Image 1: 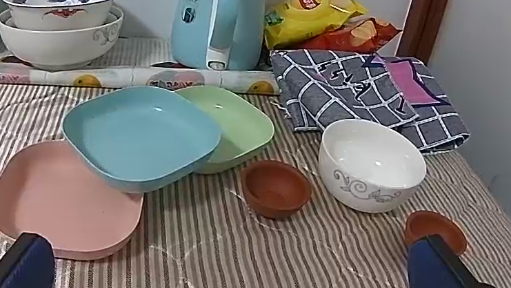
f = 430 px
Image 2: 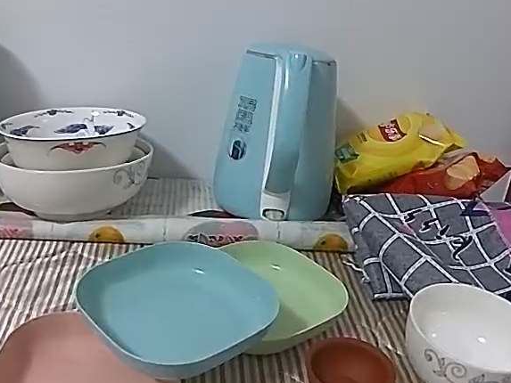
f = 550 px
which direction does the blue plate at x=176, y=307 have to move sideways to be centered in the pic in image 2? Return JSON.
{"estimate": "right"}

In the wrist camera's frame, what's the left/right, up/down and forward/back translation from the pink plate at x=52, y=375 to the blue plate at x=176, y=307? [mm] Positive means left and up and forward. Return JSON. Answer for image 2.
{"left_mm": -90, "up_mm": 51, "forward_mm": 45}

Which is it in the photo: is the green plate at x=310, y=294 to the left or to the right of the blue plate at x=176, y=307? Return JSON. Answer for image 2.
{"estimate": "right"}

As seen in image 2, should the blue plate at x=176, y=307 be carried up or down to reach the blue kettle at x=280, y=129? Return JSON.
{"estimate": "up"}

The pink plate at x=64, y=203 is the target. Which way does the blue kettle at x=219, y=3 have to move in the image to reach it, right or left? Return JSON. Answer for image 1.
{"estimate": "left"}

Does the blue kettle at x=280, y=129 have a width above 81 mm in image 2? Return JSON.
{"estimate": true}

